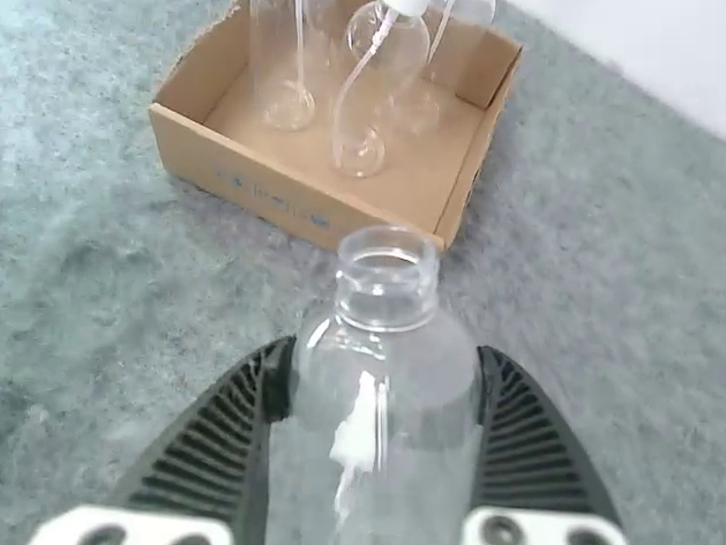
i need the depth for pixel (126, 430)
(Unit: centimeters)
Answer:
24 centimeters.
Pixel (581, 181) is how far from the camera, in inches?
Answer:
15 inches.
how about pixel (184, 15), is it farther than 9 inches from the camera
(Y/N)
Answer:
Y.
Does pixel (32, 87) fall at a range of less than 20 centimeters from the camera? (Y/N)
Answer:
N.
